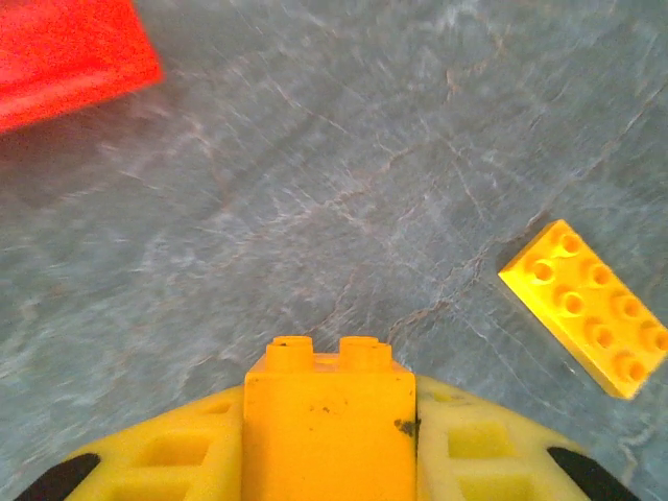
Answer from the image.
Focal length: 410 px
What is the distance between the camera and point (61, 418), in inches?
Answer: Roughly 5.4 in
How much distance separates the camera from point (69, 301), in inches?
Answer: Roughly 5.7 in
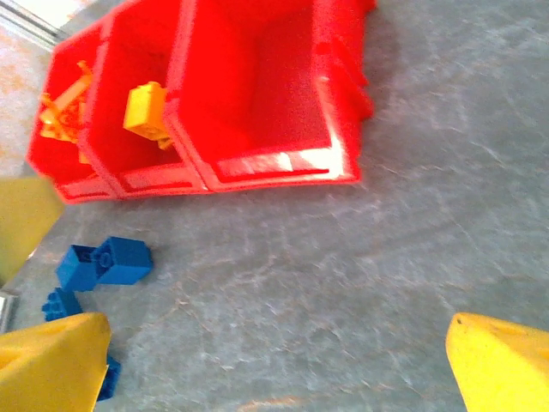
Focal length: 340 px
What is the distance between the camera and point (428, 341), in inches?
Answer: Roughly 7.3 in
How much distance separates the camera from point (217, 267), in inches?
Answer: Roughly 11.1 in
